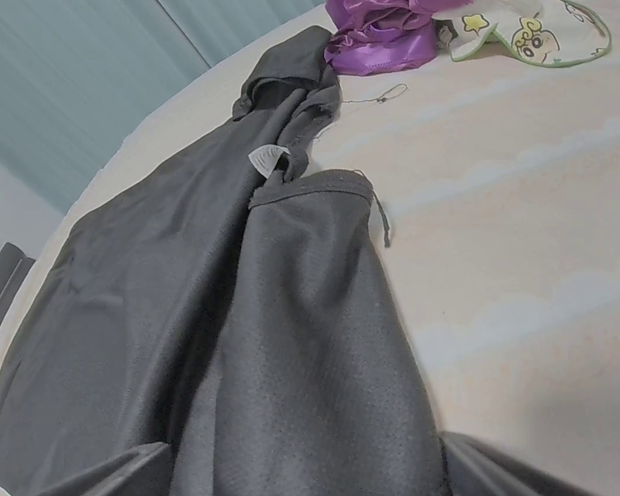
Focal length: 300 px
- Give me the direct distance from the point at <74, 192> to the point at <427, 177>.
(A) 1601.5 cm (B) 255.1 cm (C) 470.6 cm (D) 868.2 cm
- (B) 255.1 cm
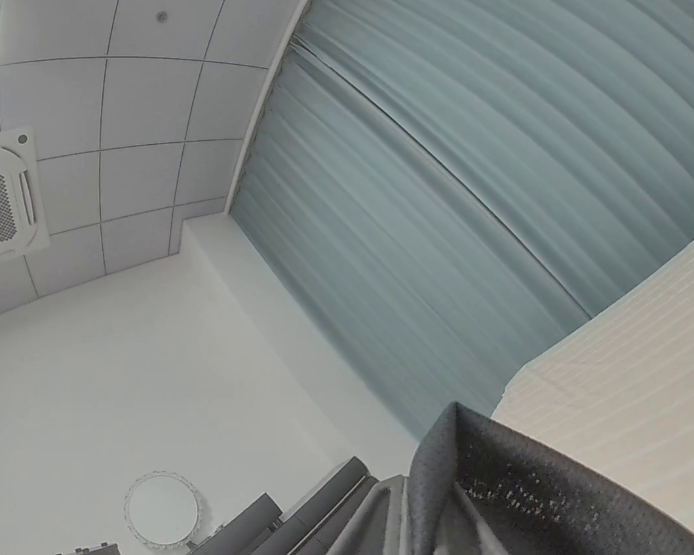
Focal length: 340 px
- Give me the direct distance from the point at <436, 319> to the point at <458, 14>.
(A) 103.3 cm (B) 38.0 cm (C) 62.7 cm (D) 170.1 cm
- (D) 170.1 cm
